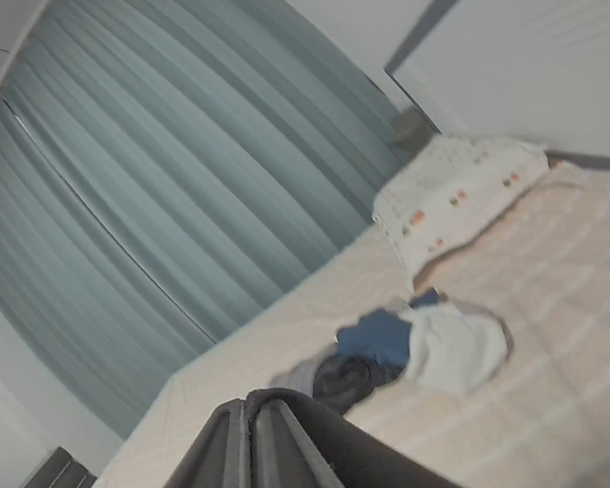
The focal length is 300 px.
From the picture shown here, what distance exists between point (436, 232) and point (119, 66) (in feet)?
6.034

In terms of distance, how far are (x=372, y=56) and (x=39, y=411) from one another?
10.994 feet

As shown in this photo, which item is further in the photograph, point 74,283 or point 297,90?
point 74,283

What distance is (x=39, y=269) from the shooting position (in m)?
1.738

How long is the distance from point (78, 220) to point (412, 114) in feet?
6.725

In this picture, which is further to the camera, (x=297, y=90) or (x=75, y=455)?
(x=75, y=455)

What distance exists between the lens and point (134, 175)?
61.62 inches

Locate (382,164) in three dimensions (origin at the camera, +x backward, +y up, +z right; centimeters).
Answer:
(-155.6, 40.8, 41.0)

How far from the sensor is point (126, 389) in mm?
1997

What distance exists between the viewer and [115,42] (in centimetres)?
135.5

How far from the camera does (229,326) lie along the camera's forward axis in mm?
1802

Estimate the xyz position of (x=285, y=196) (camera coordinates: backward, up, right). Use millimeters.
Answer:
(-1598, 252, -101)

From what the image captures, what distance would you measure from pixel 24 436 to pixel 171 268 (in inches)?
88.10

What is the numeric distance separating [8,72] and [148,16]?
125.0 centimetres

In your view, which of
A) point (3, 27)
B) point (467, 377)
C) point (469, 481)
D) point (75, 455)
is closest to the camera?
point (469, 481)

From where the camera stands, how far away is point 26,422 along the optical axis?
5.353ft

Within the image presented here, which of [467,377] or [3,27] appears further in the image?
[3,27]

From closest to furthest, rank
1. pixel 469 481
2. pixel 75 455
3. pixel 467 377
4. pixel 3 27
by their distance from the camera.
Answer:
pixel 469 481 < pixel 467 377 < pixel 3 27 < pixel 75 455

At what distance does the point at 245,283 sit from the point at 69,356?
1.766m

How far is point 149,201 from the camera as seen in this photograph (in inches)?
63.28

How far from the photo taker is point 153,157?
5.051 feet

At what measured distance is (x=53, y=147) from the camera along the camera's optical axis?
4.951 ft

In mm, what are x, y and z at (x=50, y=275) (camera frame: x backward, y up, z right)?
(-1749, -240, -1882)
